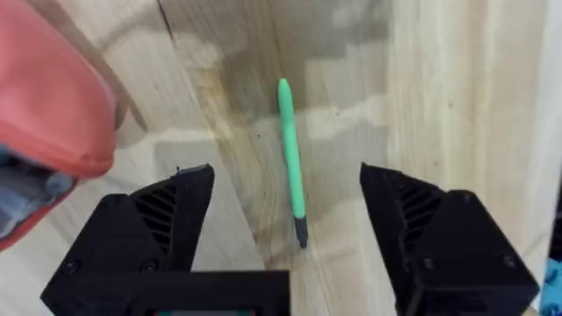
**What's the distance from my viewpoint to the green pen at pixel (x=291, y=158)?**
roughly 25 cm

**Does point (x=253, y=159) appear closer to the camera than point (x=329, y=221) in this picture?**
yes

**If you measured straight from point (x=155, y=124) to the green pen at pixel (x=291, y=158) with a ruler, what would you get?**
roughly 10 cm

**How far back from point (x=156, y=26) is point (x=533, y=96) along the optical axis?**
roughly 8 cm

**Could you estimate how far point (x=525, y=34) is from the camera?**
roughly 26 cm

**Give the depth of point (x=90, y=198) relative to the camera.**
roughly 24 cm

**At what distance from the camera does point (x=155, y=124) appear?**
roughly 23 cm

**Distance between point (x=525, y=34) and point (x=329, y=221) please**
roughly 22 cm

